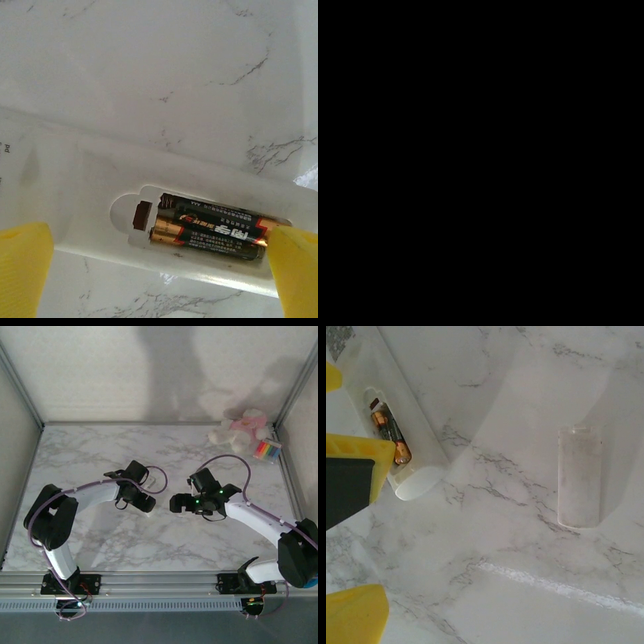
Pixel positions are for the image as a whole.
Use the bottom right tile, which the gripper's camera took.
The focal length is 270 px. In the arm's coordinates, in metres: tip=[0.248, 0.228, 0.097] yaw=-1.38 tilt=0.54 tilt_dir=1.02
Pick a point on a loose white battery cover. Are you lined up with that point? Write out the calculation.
Loose white battery cover: pixel (579, 475)
Where the gripper would land: (576, 543)
Error right in the picture ≈ 0.003 m
Error up in the picture ≈ 0.043 m
Picture right, in the arm's axes = (cos(yaw), sin(yaw)) = (cos(-1.38), sin(-1.38)) = (0.190, -0.982)
Picture up, in the arm's axes = (-sin(yaw), cos(yaw)) = (0.982, 0.190)
Move = error right × picture right + error up × picture up = 0.003 × (0.190, -0.982) + 0.043 × (0.982, 0.190) = (0.043, 0.005) m
Goal = tip + move = (0.248, 0.228) + (0.043, 0.005) = (0.291, 0.233) m
Length of the move = √(0.043² + 0.005²) = 0.043 m
Lined up (within 0.02 m)? 0.043 ≥ 0.02, so no
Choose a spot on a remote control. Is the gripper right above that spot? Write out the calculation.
Remote control: pixel (402, 443)
Where the gripper would land: (576, 543)
Error right in the picture ≈ -0.117 m
Error up in the picture ≈ 0.065 m
Picture right, in the arm's axes = (cos(yaw), sin(yaw)) = (cos(-1.38), sin(-1.38)) = (0.190, -0.982)
Picture up, in the arm's axes = (-sin(yaw), cos(yaw)) = (0.982, 0.190)
Move = error right × picture right + error up × picture up = -0.117 × (0.190, -0.982) + 0.065 × (0.982, 0.190) = (0.042, 0.127) m
Goal = tip + move = (0.248, 0.228) + (0.042, 0.127) = (0.290, 0.355) m
Length of the move = √(0.042² + 0.127²) = 0.134 m
Lined up (within 0.02 m)? 0.134 ≥ 0.02, so no
